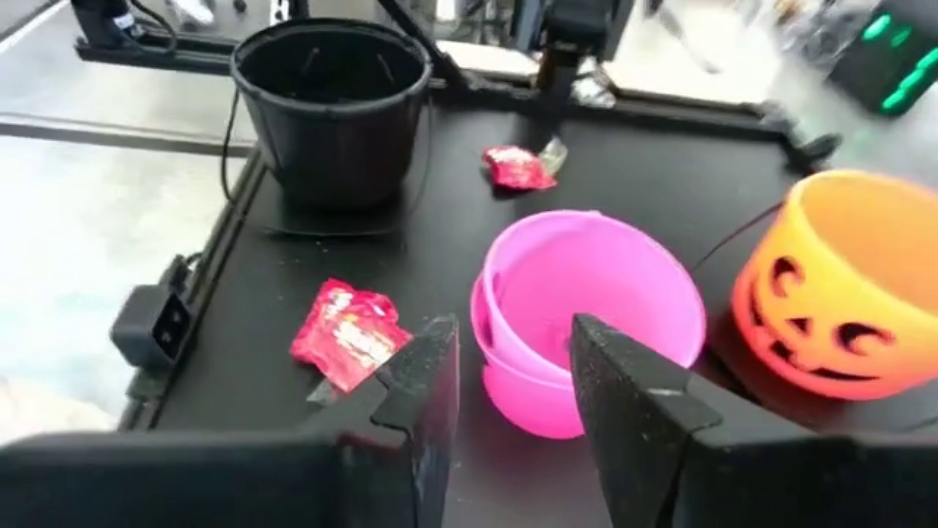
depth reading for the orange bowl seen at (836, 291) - 34 cm
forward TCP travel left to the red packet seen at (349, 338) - 22 cm
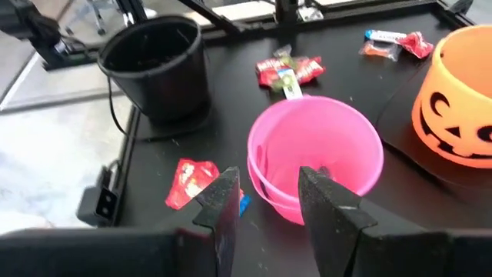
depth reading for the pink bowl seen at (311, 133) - 35 cm
